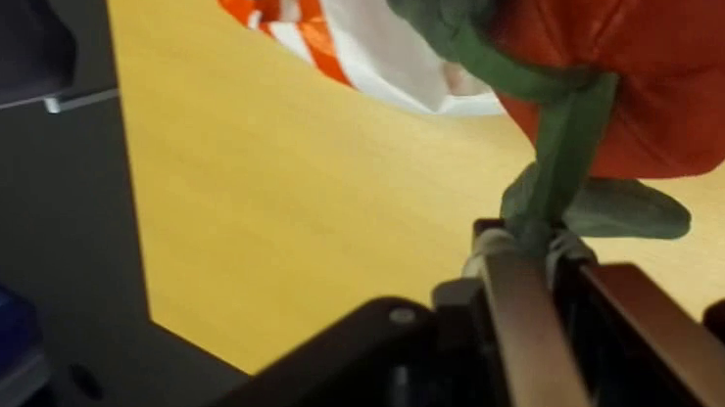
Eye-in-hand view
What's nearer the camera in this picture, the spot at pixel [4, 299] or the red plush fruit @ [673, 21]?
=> red plush fruit @ [673, 21]
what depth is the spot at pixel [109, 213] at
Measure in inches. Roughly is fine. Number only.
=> 105
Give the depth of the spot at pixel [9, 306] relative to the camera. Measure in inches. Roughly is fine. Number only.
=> 133
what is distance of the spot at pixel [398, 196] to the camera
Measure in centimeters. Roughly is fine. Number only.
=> 65
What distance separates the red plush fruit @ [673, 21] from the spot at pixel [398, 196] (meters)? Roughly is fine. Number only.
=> 0.52
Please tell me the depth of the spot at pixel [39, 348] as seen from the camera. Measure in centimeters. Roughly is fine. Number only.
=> 354
